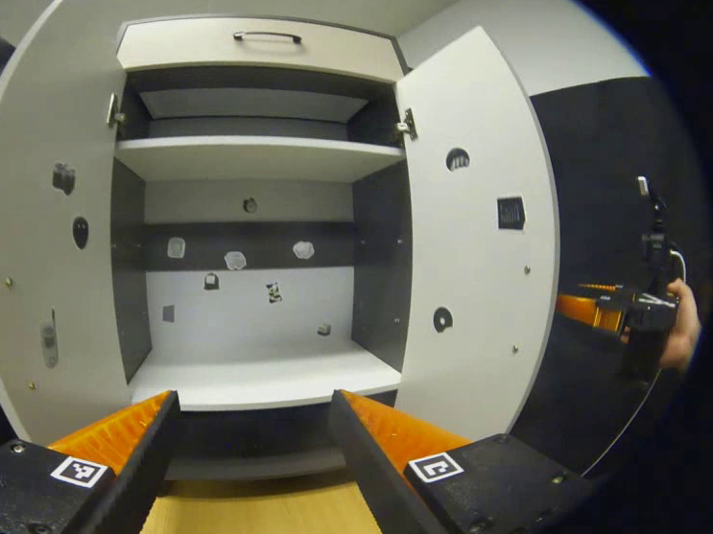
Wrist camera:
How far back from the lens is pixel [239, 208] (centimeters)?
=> 62.6 cm
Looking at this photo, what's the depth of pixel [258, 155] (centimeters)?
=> 45.7 cm
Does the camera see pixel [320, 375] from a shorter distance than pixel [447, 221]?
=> no
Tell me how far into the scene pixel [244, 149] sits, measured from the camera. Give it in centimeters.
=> 41.4 cm
